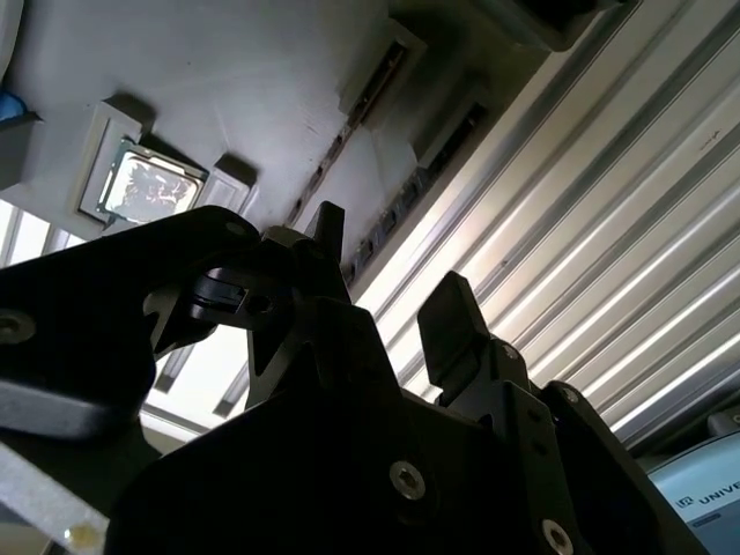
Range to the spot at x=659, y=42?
0.178 metres
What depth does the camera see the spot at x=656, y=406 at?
0.282 metres
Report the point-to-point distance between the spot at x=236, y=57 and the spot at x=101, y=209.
0.088 metres
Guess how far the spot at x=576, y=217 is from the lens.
0.217 metres
